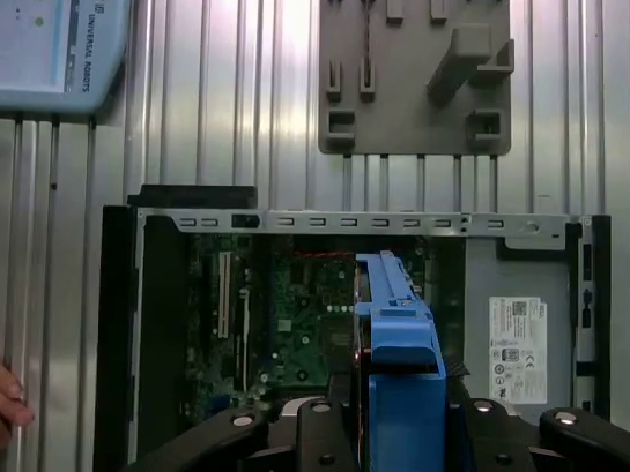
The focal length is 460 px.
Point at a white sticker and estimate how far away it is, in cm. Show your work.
Position in the image: (516, 346)
Endpoints: (517, 297), (517, 404)
Apparent size = 404 - 297 = 107 px
Physical size ≈ 7.8 cm
Depth = focal length × physical size / apparent size = 460 × 7.8 / 107 = 33.5 cm
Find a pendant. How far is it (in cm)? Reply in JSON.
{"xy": [53, 12], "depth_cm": 46.8}
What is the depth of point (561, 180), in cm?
50.2
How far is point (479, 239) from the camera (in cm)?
33.8
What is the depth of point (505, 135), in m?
0.497
